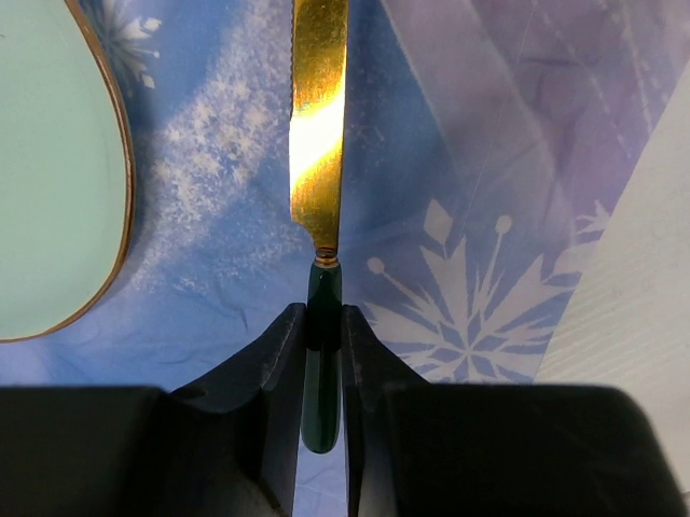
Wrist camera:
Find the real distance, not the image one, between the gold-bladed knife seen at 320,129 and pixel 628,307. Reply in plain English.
My estimate is 0.145 metres.
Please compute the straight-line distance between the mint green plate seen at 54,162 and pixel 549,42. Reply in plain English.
That's roughly 0.196 metres.
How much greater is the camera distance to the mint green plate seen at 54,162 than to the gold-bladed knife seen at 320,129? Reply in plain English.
Roughly 0.057 metres.
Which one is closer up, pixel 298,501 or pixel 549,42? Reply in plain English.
Pixel 549,42 is the nearer one.
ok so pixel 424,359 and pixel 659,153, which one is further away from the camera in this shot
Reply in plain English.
pixel 424,359
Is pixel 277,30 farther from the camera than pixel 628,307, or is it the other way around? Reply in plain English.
The more distant is pixel 628,307.
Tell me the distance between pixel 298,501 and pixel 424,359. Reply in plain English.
Just about 0.129 metres.
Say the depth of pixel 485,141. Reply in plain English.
0.152 metres or so.
